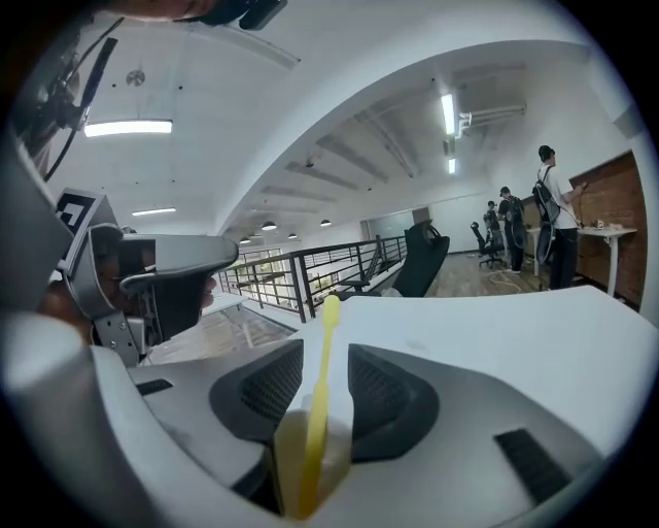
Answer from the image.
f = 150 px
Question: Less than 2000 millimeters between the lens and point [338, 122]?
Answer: Yes

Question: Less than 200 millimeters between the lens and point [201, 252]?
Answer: Yes

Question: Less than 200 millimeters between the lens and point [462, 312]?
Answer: No

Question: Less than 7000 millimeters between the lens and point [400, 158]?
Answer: Yes

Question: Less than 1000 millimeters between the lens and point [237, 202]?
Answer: No

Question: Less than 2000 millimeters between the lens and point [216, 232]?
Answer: No

